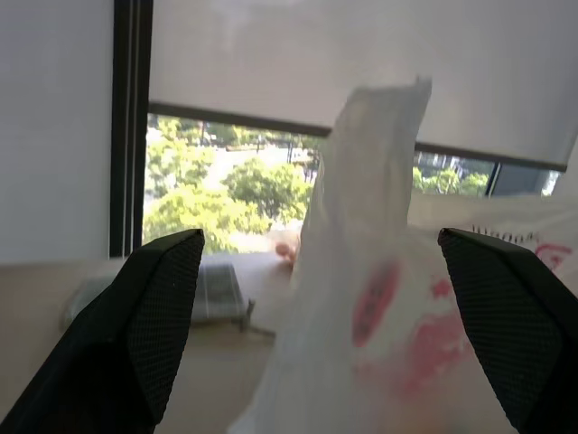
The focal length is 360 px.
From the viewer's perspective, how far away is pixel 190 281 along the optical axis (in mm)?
91

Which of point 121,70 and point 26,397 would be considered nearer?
point 26,397

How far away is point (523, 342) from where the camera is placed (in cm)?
6.9

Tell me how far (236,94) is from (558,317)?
0.784 m

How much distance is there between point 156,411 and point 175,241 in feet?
0.116

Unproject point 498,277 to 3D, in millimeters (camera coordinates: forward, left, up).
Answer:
(77, -46, -13)

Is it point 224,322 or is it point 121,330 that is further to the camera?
point 224,322

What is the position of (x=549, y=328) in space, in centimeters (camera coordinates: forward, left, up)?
(6.3, -4.6, -2.0)

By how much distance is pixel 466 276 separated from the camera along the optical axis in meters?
0.092

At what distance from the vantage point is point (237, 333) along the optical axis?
435 millimetres

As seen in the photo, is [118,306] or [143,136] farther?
[143,136]

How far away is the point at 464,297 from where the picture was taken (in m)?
0.093

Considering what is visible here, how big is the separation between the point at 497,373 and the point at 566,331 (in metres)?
0.023

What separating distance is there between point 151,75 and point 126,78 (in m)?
0.063

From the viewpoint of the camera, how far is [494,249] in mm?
79

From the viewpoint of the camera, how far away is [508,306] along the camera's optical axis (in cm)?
7.4

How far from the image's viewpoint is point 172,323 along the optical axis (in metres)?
0.078

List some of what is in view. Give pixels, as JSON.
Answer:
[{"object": "bag", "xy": [378, 271]}]
